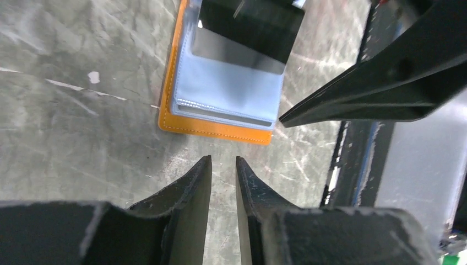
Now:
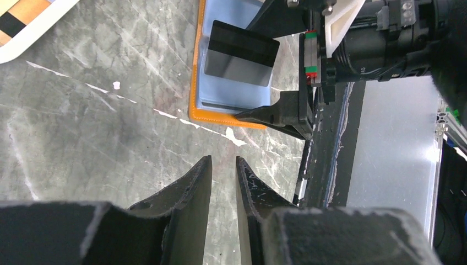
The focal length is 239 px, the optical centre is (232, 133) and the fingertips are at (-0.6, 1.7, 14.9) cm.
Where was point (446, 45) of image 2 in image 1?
out of view
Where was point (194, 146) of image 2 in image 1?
[208, 148]
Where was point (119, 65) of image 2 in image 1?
[93, 46]
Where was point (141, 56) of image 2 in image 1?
[126, 29]
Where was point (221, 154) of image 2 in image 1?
[242, 152]
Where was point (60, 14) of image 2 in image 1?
out of view
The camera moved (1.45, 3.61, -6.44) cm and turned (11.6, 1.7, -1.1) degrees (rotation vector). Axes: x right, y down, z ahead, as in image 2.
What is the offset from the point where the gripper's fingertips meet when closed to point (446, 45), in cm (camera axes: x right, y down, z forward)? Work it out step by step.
Match in image 1: out of view, so can't triangulate
Estimated depth ≈ 13.1 cm
Right of the camera ≈ 11.9 cm
Down from the camera ≈ -4.9 cm
From the fingertips = (right, down, depth) − fingertips = (11.9, -4.9, 13.1) − (-0.6, 1.7, 14.9) = (12.5, -6.6, -1.8) cm
Between the fingers? no
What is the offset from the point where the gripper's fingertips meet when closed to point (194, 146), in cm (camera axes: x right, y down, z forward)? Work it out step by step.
Match in image 1: (208, 148)
Lens distortion: small
Corrected for the turn = (208, 148) rotated by (-11.6, -1.7, 1.1) degrees = (199, 197)
Parallax in y = 197 − 146 = 51 px
Pixels from centre = 197 − 133 = 64 px
Depth = (focal length × move down − pixels from centre × move ahead) / parallax = (239 × 3.61 − 64 × (-6.44)) / 51 = (862.79 − (-412.16)) / 51 = 1274.95 / 51 = 25.0 cm
Right of the camera = (x − centre x) × depth / focal length = (194 − 232) × 25.0 / 239 = -4.0 cm
Down from the camera = (y − centre y) × depth / focal length = (146 − 133) × 25.0 / 239 = 1.4 cm
From the fingertips = (right, down, depth) − fingertips = (-4.0, 1.4, 25.0) − (-0.6, 1.7, 14.9) = (-3.4, -0.3, 10.1) cm
Between the fingers? no
